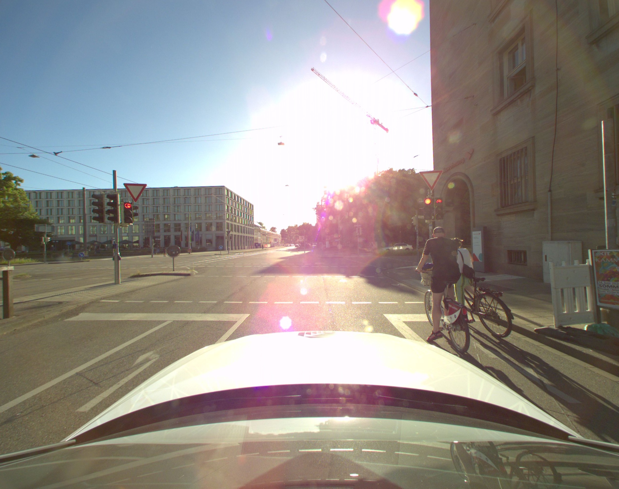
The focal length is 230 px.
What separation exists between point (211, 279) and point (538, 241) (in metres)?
12.7

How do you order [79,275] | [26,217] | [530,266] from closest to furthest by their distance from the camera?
[530,266] → [79,275] → [26,217]

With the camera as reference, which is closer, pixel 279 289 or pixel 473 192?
pixel 279 289

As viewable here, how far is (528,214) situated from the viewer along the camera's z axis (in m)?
8.11

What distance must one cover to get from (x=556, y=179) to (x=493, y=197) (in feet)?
8.22

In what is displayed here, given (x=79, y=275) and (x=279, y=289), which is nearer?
(x=279, y=289)

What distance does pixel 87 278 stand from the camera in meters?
11.9

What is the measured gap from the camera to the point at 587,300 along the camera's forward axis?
3.68 metres

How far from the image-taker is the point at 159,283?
9253 millimetres

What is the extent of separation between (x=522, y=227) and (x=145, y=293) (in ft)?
43.2

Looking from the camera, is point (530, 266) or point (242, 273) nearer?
point (530, 266)

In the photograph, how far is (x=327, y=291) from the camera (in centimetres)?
774

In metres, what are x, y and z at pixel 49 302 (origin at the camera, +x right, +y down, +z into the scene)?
(-7.27, 1.61, 6.36)

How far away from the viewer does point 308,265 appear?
1718 cm

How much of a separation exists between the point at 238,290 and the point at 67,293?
212 inches

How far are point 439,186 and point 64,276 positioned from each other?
22.3m

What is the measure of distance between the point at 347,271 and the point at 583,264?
9.84 meters

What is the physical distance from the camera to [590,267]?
367cm

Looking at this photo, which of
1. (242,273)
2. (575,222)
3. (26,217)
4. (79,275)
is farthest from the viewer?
(26,217)

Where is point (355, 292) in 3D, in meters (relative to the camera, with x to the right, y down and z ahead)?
(1.37, 1.59, 7.59)

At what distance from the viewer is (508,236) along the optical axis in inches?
354

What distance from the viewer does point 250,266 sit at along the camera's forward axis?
55.0 ft

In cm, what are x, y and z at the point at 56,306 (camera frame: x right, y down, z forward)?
(-643, 157, 580)
